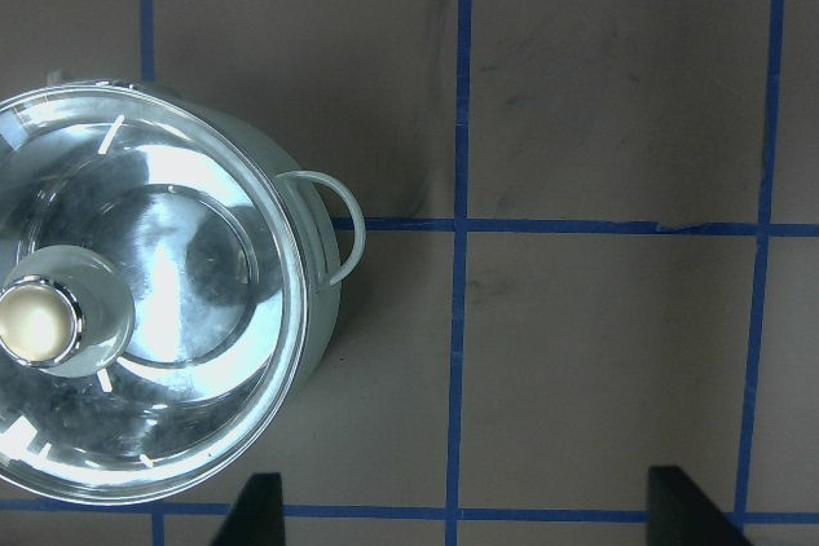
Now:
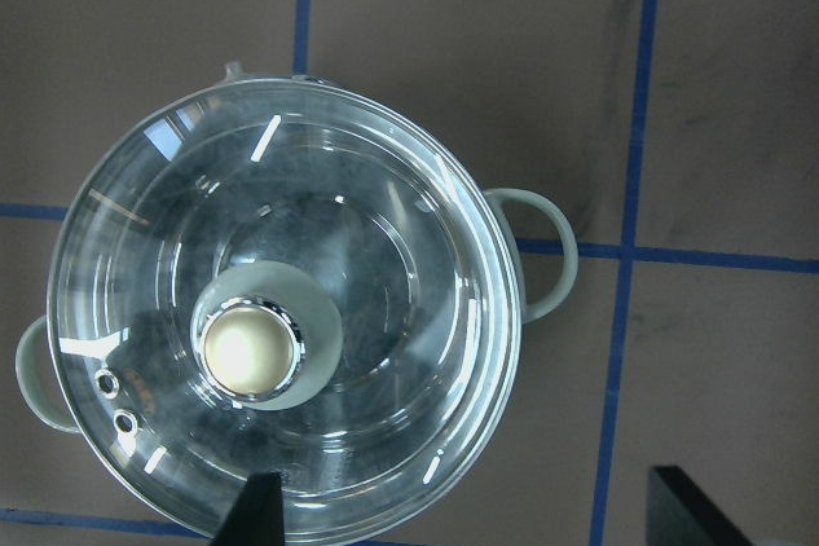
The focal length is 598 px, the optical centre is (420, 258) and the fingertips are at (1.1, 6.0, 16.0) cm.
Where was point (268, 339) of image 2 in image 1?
[53, 314]
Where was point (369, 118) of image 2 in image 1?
[168, 116]
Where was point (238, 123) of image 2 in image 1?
[55, 128]
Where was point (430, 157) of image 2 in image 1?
[222, 146]
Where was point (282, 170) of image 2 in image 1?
[118, 168]
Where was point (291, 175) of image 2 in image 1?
[128, 172]
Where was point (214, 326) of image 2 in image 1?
[6, 300]
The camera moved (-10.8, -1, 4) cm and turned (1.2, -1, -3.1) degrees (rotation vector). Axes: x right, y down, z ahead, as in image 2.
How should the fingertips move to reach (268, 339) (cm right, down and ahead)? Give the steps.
In image 1: (53, 314)
Lens distortion: small
Without the rotation = (53, 314) rotated by (-1.2, 1, 3.1) degrees = (64, 307)
Disparity in x = 64 - 268 = -204 px
Pixels from centre = 64 - 420 = -356 px
Depth = (focal length * move right - pixels from centre * move ahead) / disparity = (598 * (-10.8) - (-356) * 4) / (-204) = (-6458.4 - (-1424)) / (-204) = -5034.4 / (-204) = 24.7 cm
Right of the camera = (x - centre x) * depth / focal length = (268 - 420) * 24.7 / 598 = -6.3 cm
Down from the camera = (y - centre y) * depth / focal length = (339 - 258) * 24.7 / 598 = 3.3 cm
Offset = (right, down, depth) - fingertips = (-6.3, 3.3, 24.7) - (1.1, 6.0, 16.0) = (-7.4, -2.7, 8.7) cm
Between the fingers? no
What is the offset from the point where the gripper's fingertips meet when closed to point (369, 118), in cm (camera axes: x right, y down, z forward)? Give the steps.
In image 1: (168, 116)
Lens distortion: small
Without the rotation = (168, 116) rotated by (-1.2, 1, 3.1) degrees = (189, 117)
Disparity in x = 189 - 369 = -180 px
Pixels from centre = 189 - 420 = -231 px
Depth = (focal length * move right - pixels from centre * move ahead) / disparity = (598 * (-10.8) - (-231) * 4) / (-180) = (-6458.4 - (-924)) / (-180) = -5534.4 / (-180) = 30.7 cm
Right of the camera = (x - centre x) * depth / focal length = (369 - 420) * 30.7 / 598 = -2.6 cm
Down from the camera = (y - centre y) * depth / focal length = (118 - 258) * 30.7 / 598 = -7.2 cm
Offset = (right, down, depth) - fingertips = (-2.6, -7.2, 30.7) - (1.1, 6.0, 16.0) = (-3.7, -13.2, 14.7) cm
Between the fingers? no
